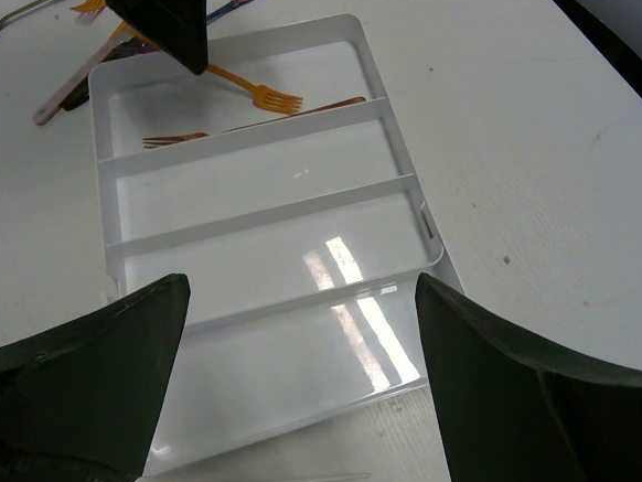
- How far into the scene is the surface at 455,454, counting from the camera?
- It's roughly 11.1 cm from the lens.
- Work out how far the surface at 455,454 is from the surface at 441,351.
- approx 2.6 cm
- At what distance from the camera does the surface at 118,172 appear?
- The surface at 118,172 sits about 39.4 cm away.
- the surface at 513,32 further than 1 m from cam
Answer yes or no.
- No
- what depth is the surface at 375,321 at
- Maybe 35.9 cm.
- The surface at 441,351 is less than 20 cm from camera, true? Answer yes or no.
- Yes
